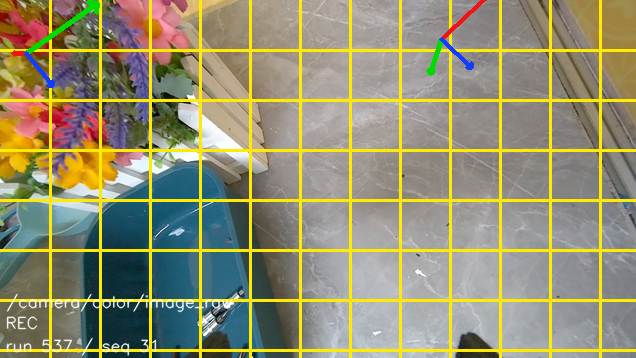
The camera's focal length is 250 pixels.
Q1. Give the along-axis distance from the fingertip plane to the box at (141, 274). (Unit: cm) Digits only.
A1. 15.9

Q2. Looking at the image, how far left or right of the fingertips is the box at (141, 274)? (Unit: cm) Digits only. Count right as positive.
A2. -23.5

